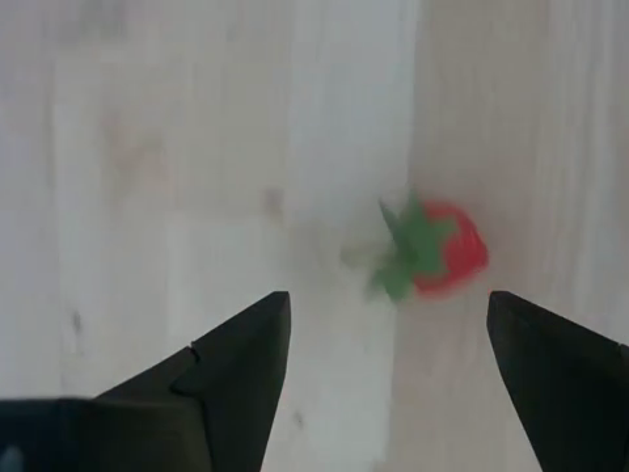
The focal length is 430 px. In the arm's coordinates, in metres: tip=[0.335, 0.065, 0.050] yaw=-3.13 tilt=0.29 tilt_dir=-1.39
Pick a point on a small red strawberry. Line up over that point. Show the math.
Small red strawberry: pixel (440, 249)
Where the gripper would land: (388, 279)
Error right in the picture ≈ 0.016 m
Error up in the picture ≈ 0.015 m
Picture right, in the arm's axes = (cos(yaw), sin(yaw)) = (cos(-3.13), sin(-3.13)) = (-1.000, -0.012)
Picture up, in the arm's axes = (-sin(yaw), cos(yaw)) = (0.012, -1.000)
Move = error right · picture right + error up · picture up = 0.016 · (-1.000, -0.012) + 0.015 · (0.012, -1.000) = (-0.016, -0.015) m
Goal = tip + move = (0.335, 0.065) + (-0.016, -0.015) = (0.319, 0.050) m
Distance to move = √((-0.016)² + (-0.015)²) = 0.022 m
Lined up to begin with (within 0.02 m)? 0.022 ≥ 0.02, so no
